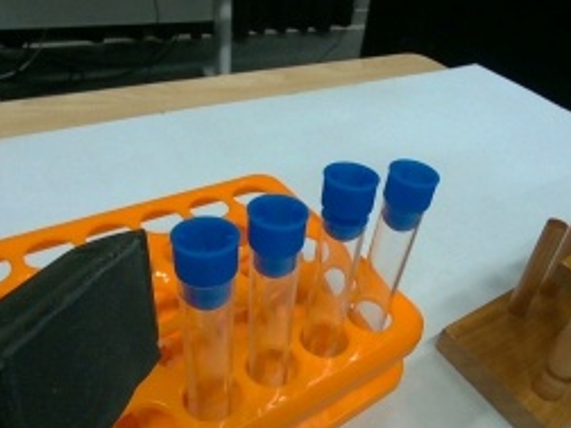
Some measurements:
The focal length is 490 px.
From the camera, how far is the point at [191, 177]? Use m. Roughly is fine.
That's 0.34 m.
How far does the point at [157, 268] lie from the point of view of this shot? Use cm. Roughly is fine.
I'd estimate 20 cm.
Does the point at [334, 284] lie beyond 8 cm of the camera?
Yes
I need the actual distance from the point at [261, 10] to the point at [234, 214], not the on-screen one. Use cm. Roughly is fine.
Best guess: 232 cm.
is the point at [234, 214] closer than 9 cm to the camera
No
